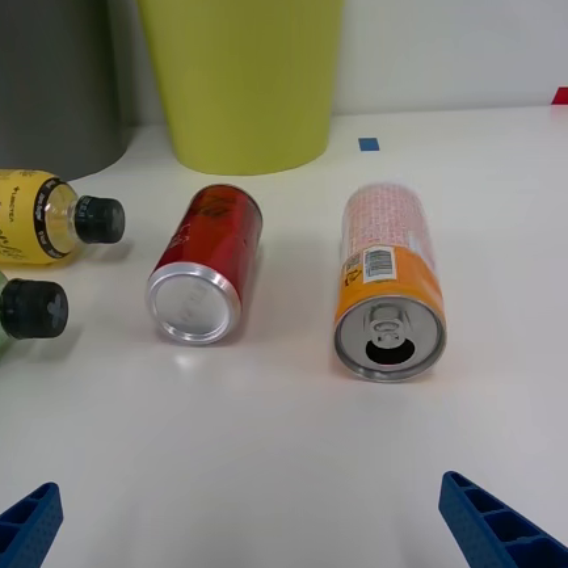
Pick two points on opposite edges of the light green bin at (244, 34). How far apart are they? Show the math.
Real size ≈ 16.4 cm
Edge pixels: (148, 49), (337, 49)
Size in the image = 337 - 148 = 189 px
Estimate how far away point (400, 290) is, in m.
0.226
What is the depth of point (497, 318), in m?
0.293
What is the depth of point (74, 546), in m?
0.200
